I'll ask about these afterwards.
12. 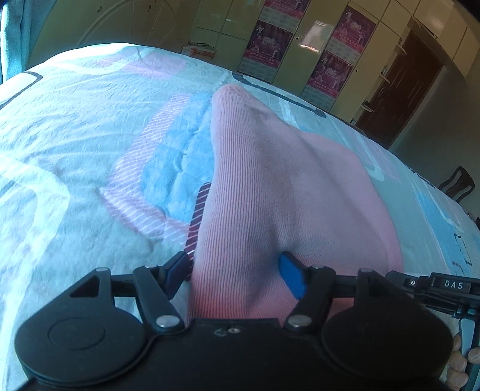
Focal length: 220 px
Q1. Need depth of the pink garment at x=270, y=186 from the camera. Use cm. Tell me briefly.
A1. Looks like 16.1 cm.

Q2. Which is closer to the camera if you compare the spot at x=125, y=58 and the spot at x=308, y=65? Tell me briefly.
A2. The spot at x=125, y=58 is the nearer one.

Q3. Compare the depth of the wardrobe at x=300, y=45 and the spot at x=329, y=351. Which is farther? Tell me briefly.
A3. The wardrobe at x=300, y=45 is farther.

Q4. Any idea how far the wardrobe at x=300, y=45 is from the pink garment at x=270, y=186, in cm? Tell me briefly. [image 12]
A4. I get 240.8 cm.

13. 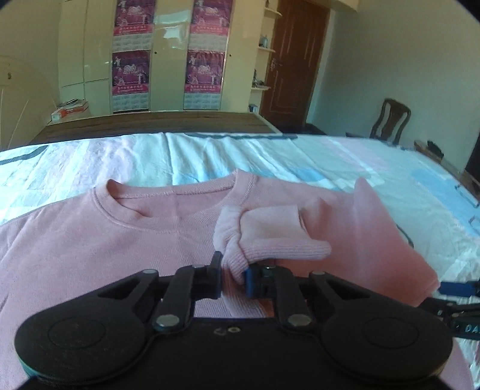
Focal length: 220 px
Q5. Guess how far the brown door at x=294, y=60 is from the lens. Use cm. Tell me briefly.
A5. Around 258.6 cm.

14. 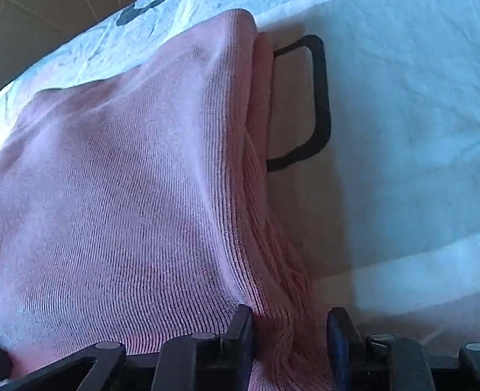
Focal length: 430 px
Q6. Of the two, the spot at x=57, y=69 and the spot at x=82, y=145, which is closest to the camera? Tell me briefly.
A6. The nearer one is the spot at x=82, y=145.

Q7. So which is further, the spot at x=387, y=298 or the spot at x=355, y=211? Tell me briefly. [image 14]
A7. That's the spot at x=355, y=211.

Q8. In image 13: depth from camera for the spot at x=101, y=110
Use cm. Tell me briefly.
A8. Approximately 185.5 cm.

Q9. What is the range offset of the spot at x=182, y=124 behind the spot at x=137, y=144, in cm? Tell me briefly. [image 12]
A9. The spot at x=182, y=124 is 5.5 cm farther back.

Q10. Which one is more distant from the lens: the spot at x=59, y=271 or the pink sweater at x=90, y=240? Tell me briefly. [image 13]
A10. It's the pink sweater at x=90, y=240.

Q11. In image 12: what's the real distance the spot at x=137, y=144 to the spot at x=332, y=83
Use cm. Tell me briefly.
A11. I'd say 256.3 cm.

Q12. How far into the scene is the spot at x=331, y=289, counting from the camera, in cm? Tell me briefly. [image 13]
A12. That's 7.7 cm.

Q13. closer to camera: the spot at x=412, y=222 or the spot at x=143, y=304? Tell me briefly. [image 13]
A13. I'd say the spot at x=143, y=304.

